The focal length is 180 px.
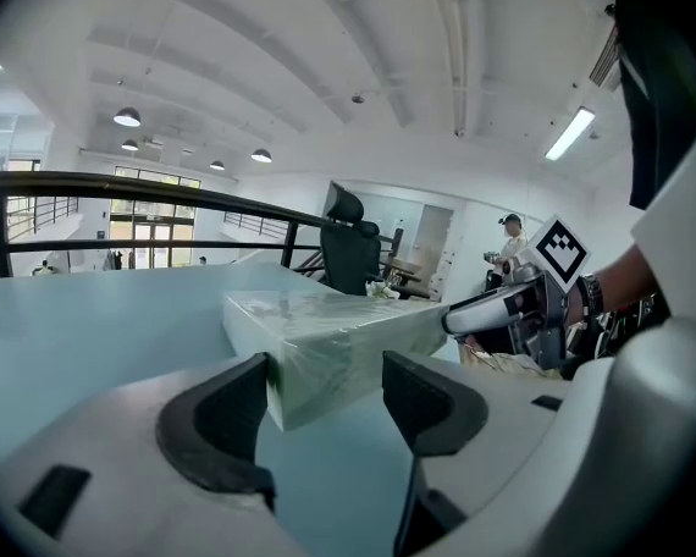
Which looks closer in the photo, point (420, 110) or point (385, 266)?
point (385, 266)

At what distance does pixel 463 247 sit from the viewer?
131.46 inches

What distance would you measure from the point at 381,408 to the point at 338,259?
27.25 inches

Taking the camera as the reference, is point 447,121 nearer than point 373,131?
Yes

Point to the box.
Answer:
(332, 342)

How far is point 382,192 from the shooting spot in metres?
5.59

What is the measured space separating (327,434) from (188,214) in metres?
8.74

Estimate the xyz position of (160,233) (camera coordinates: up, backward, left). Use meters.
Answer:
(1.604, -4.832, 7.078)

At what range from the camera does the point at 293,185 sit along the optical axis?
5.07 meters

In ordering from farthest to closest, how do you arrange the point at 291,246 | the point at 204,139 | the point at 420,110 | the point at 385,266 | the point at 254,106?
the point at 204,139 → the point at 254,106 → the point at 420,110 → the point at 385,266 → the point at 291,246

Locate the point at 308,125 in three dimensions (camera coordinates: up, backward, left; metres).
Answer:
(4.272, -4.084, 1.018)

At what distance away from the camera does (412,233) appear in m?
5.50

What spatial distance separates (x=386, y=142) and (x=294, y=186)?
2.95 m

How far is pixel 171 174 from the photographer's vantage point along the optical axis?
12.662 feet

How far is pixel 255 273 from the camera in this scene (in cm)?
64.7

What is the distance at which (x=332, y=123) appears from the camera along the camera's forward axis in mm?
3906

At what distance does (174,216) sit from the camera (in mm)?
5039

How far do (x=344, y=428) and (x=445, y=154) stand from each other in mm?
4457
